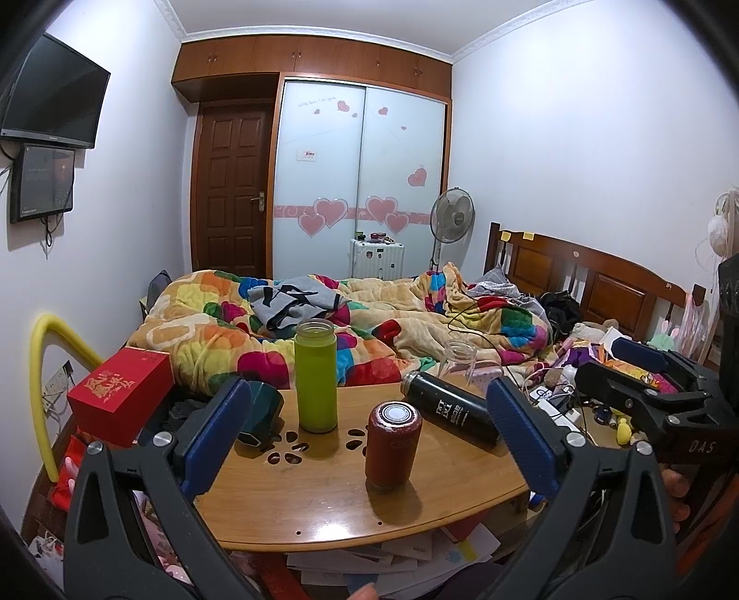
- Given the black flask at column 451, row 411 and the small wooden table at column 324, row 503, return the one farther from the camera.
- the black flask
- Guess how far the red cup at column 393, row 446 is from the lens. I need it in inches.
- 11.3 inches
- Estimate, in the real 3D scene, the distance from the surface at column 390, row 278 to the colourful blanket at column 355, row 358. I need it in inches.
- 56.0 inches
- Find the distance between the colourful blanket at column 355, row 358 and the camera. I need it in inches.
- 30.5 inches
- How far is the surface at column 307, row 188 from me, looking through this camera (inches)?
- 87.8 inches
